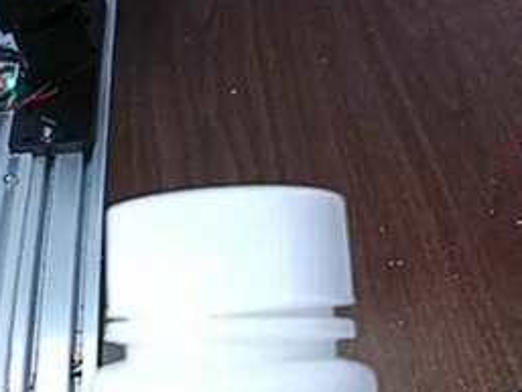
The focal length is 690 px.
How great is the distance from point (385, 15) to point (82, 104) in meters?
0.28

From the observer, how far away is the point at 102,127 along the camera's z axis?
536mm

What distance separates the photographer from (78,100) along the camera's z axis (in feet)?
1.78

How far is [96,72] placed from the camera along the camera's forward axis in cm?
56.7

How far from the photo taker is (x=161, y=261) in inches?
2.71

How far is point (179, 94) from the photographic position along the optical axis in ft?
1.82

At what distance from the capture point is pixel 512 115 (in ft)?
1.72

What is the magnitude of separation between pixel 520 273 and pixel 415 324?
0.08 metres

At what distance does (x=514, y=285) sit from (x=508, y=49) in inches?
9.38

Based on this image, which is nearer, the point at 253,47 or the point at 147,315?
the point at 147,315

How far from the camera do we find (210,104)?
0.55 m

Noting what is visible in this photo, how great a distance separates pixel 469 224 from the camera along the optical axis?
462 millimetres

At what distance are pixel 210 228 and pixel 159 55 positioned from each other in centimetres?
53.9

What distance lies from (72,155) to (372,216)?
231mm

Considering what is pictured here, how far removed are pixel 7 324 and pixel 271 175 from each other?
0.695ft

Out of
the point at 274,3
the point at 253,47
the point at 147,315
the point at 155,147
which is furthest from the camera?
the point at 274,3

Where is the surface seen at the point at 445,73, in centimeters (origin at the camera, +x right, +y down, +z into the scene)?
(15.5, -10.0, 55.6)

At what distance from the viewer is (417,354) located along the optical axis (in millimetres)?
406

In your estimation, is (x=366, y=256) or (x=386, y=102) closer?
(x=366, y=256)

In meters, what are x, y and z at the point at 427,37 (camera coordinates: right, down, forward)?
(0.148, -0.138, 0.586)

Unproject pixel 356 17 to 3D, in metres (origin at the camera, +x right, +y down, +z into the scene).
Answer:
(0.087, -0.161, 0.607)

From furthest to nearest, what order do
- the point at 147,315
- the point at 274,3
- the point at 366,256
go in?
the point at 274,3
the point at 366,256
the point at 147,315

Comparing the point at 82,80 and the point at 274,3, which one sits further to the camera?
the point at 274,3
